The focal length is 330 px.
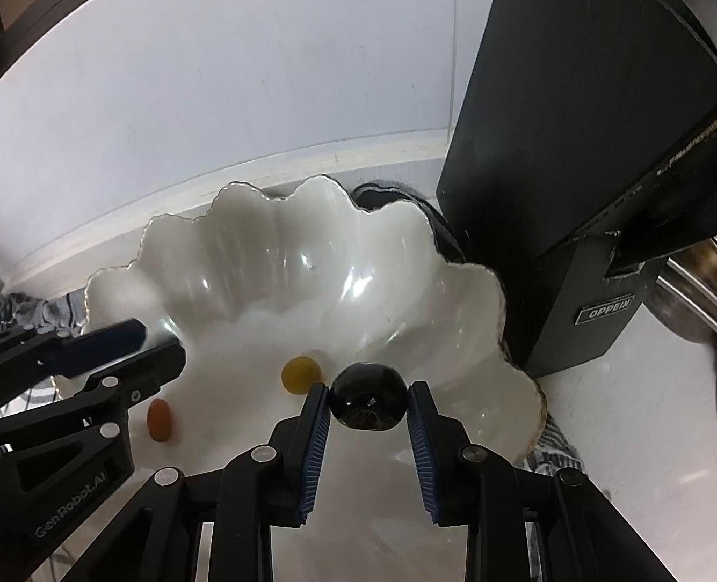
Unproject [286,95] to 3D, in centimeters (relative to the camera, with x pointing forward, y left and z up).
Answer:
(20.3, 5.2, 14.0)

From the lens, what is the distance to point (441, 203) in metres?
0.25

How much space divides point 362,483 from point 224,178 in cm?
24.4

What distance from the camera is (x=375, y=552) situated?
129 mm

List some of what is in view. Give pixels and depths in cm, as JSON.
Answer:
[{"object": "tall black knife block", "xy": [579, 146], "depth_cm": 8.0}, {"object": "small orange fruit", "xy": [159, 418], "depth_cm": 17.7}, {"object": "larger dark round fruit", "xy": [368, 405], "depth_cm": 10.9}, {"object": "small yellow fruit", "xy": [301, 373], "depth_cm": 18.1}, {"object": "white scalloped bowl", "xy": [320, 185], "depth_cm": 20.1}]

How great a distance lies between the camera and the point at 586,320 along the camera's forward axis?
0.454 ft

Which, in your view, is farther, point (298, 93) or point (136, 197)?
point (136, 197)

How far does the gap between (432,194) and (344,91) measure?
0.12 meters

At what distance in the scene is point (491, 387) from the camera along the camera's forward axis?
0.448 ft

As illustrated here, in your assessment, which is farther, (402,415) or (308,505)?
(402,415)

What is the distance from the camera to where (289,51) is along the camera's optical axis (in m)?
0.17

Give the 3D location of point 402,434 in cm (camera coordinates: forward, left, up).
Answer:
(16.6, -2.3, -7.8)

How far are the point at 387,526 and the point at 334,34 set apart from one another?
0.29 meters

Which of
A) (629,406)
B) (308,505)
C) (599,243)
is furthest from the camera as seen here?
(629,406)

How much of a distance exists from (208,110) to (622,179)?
0.808 feet

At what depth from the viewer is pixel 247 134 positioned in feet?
0.73

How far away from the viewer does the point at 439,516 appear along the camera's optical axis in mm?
62

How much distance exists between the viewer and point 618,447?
149 mm
